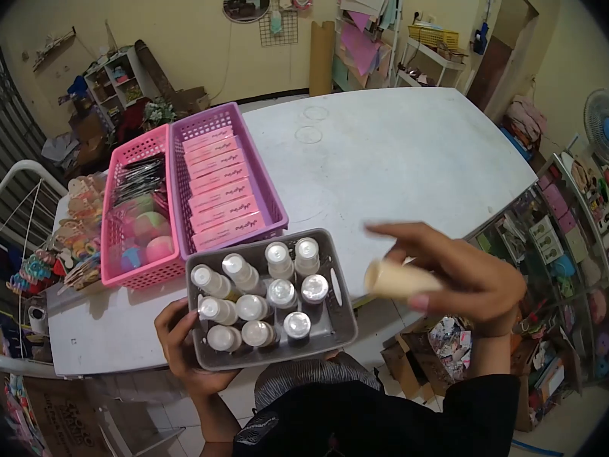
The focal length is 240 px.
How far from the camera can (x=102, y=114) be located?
49.84 inches

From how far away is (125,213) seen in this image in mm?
247

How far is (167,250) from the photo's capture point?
8.53 inches

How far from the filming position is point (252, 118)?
0.41 m

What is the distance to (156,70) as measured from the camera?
1.31m

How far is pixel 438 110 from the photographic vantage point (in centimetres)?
45.5

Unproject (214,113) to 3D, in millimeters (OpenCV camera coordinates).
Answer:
(-146, -186, 329)

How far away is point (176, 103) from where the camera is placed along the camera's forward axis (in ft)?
5.04

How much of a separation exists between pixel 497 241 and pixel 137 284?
179.9 cm

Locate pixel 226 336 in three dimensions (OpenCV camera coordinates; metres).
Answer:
(-0.062, 0.086, 0.166)

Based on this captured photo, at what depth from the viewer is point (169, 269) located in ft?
0.78

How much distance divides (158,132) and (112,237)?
0.614 ft

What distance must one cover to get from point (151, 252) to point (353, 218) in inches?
10.19

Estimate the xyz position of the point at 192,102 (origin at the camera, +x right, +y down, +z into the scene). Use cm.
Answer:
(-93.3, -105.5, 160.5)

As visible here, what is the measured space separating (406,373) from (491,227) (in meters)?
1.06

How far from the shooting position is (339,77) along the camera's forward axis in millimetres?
1806

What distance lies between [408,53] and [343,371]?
1.56 metres
